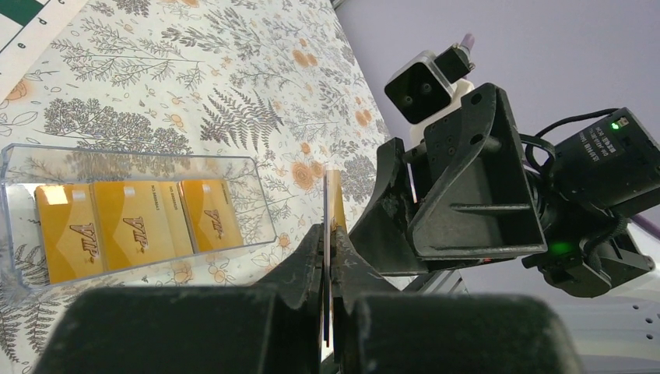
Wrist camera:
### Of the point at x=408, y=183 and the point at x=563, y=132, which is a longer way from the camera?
The point at x=563, y=132

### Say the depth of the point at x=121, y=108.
~33.6 cm

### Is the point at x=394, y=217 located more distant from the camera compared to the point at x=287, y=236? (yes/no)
No

